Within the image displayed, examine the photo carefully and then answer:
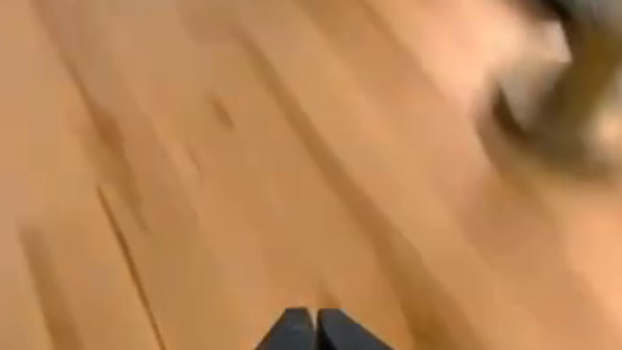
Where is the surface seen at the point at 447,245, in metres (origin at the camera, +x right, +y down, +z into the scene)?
(0.074, 0.039, 0.341)

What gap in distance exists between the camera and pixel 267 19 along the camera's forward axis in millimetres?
438

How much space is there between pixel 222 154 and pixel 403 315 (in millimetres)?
135

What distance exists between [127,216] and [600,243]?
26.7 centimetres

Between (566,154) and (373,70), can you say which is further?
(373,70)

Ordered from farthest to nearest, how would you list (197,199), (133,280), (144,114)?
(144,114) > (197,199) > (133,280)

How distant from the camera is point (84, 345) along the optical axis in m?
0.267

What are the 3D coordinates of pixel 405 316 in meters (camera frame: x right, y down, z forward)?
(0.047, 0.071, 0.308)

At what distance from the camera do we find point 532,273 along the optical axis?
340 millimetres

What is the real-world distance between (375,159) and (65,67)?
0.197m

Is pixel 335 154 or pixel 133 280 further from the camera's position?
pixel 335 154

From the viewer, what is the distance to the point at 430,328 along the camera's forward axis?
306 mm

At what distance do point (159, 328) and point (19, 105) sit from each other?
0.165 meters

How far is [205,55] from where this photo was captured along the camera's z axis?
403mm

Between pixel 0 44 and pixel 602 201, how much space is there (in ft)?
1.252

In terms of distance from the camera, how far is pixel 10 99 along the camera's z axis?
351 mm

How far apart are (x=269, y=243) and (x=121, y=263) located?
0.250ft

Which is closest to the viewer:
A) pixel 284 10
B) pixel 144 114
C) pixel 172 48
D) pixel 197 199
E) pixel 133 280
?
pixel 133 280

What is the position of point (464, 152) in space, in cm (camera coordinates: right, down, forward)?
(9.3, -1.3, 38.9)

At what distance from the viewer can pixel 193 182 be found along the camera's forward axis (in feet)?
1.104

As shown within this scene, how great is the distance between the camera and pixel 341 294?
1.014 ft

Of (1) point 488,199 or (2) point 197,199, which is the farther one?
(1) point 488,199

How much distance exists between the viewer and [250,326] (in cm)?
28.9
